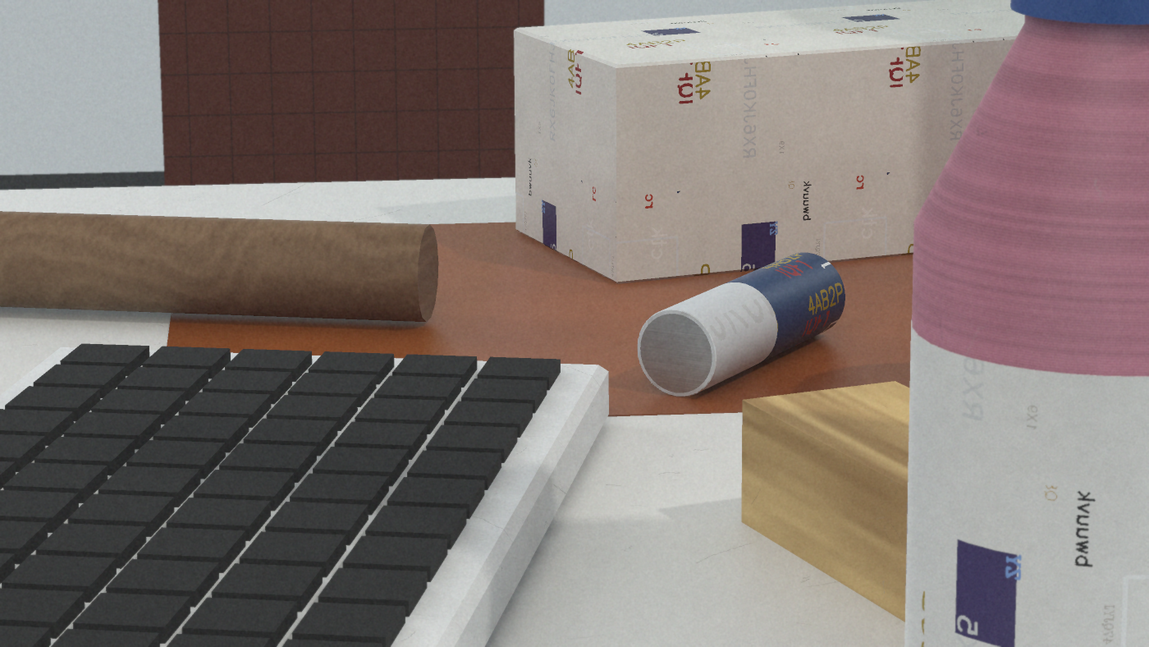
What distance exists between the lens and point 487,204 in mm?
954

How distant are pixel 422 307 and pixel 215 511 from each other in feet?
0.690

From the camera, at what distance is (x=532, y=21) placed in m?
2.354

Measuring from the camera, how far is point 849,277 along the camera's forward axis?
2.801 ft

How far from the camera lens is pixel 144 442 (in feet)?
2.124

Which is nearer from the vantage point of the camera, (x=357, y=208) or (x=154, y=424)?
(x=154, y=424)

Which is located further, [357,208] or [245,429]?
[357,208]

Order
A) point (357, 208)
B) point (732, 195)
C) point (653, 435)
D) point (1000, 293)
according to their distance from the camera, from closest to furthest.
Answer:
1. point (1000, 293)
2. point (653, 435)
3. point (732, 195)
4. point (357, 208)

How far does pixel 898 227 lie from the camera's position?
876 mm

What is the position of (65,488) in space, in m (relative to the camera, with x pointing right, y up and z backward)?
(-0.099, -0.032, -0.608)

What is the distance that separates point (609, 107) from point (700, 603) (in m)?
0.272

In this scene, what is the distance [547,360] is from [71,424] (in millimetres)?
108

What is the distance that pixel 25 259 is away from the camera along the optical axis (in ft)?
2.647

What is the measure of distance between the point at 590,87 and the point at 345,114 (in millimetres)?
1521

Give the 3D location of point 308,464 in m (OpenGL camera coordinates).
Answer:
(-0.053, -0.028, -0.628)

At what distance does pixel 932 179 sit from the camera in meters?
0.876

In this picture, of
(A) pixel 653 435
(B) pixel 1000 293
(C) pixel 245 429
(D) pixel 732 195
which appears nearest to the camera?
(B) pixel 1000 293

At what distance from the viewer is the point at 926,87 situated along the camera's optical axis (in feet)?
2.852

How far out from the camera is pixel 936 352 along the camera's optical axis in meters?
0.433

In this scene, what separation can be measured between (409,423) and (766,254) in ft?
0.750

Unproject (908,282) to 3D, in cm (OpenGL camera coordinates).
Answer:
(9.0, 1.1, -84.7)

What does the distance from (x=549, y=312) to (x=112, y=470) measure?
0.211 meters
